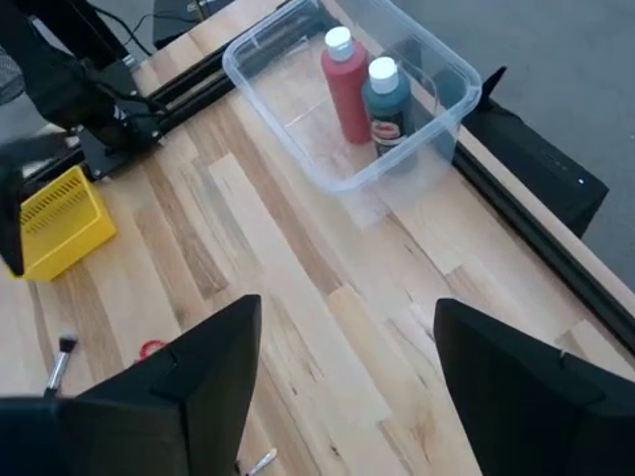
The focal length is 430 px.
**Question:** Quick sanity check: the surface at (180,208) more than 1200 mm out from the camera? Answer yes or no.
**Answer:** No

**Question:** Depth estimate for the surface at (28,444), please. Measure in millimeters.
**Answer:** Approximately 35 mm.

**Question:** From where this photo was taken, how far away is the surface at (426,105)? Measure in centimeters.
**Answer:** About 51.3 cm from the camera.

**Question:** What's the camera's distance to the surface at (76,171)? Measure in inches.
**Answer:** It's 24.7 in away.

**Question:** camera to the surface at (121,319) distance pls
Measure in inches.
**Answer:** It's roughly 22.5 in from the lens.

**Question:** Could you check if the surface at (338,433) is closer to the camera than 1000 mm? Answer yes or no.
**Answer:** Yes

